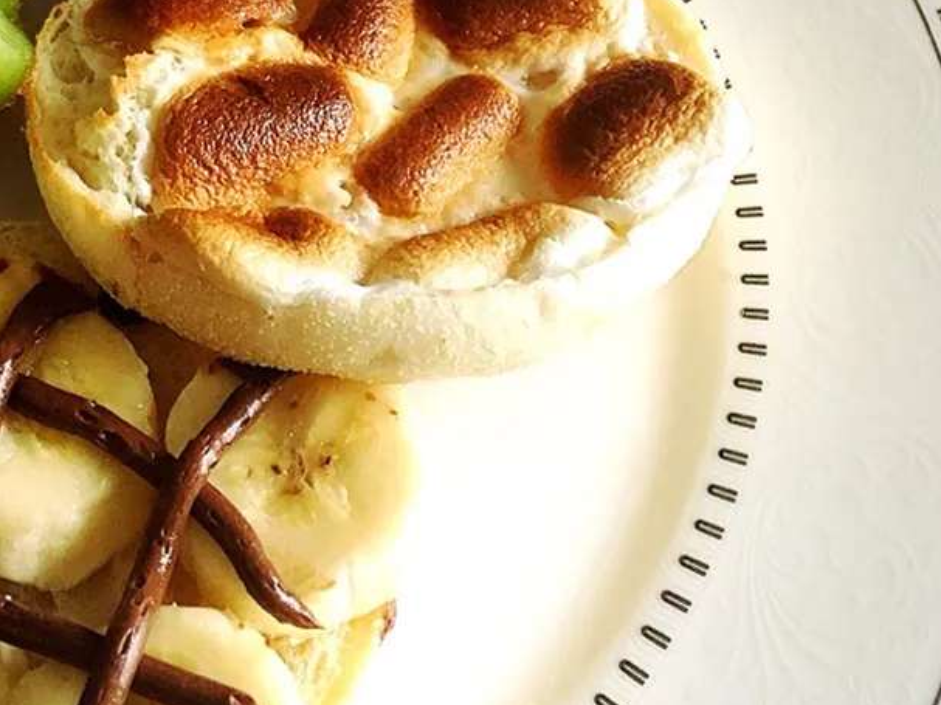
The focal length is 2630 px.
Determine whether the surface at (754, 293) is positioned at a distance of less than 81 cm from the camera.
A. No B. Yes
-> B
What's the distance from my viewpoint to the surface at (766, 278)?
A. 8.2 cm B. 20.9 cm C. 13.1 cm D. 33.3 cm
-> D
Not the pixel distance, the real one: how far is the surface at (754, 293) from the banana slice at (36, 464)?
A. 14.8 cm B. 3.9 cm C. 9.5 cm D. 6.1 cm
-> C
